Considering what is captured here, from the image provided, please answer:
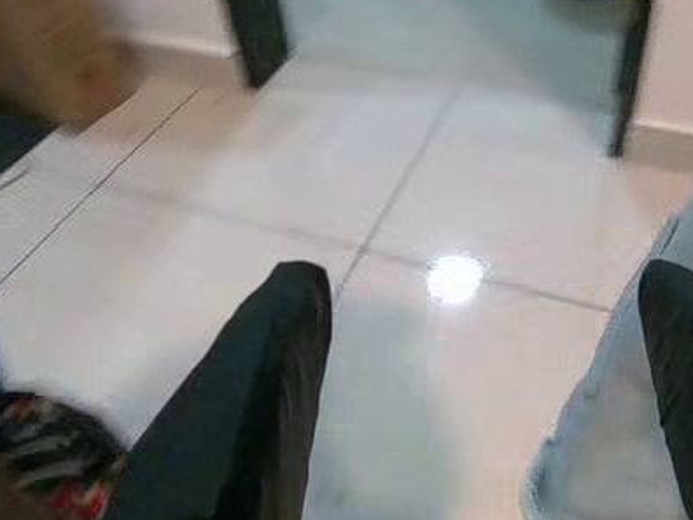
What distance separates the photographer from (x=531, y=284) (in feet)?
3.432

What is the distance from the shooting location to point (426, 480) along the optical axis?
89.8 centimetres

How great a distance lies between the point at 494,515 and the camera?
2.829 feet

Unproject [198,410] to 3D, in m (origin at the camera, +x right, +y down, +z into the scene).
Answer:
(-0.015, 0.015, 0.075)

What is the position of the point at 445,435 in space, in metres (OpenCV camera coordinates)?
(0.128, 0.223, 0.926)

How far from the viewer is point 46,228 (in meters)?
1.262

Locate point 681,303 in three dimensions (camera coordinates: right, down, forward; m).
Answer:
(0.043, 0.006, 0.088)

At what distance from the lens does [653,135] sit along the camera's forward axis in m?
1.135

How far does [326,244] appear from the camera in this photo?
1158 millimetres

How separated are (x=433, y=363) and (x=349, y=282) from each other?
192 mm

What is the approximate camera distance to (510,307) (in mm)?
1029

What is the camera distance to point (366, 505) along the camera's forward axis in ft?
2.937

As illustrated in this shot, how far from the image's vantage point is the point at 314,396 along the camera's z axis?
0.107 m

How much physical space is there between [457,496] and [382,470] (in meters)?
0.099
